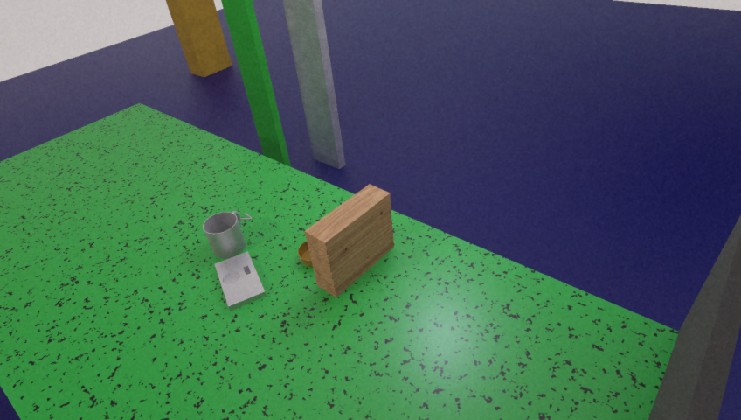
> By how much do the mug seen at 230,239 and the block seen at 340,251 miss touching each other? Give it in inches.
9
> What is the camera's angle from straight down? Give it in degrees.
52
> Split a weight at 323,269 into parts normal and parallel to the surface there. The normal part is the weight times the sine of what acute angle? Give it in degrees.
0
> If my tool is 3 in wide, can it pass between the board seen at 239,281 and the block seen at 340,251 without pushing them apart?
Yes.
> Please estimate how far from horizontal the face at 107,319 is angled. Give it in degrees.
0
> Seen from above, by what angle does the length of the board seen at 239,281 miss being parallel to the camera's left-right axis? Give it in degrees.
63
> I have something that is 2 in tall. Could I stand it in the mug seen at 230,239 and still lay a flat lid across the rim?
Yes.
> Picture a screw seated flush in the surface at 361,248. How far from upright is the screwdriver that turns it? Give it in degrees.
90
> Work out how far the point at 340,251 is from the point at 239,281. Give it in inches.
9
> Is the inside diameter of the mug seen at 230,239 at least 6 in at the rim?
No.
